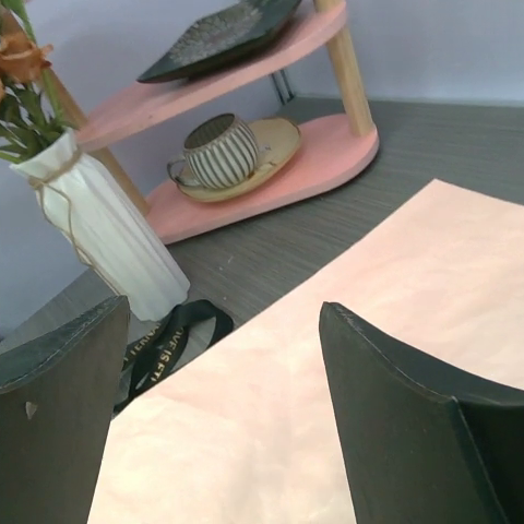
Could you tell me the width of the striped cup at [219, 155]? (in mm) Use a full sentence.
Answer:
The real-world width of the striped cup at [219, 155] is close to 117 millimetres.
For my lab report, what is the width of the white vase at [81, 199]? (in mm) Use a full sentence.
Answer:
The white vase at [81, 199] measures 76 millimetres across.
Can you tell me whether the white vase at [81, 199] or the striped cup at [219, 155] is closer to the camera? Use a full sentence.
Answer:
From the camera's viewpoint, the closer of the white vase at [81, 199] and the striped cup at [219, 155] is the white vase.
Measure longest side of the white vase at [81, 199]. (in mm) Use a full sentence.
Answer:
Taking its longest dimension, the white vase at [81, 199] measures about 230 millimetres.
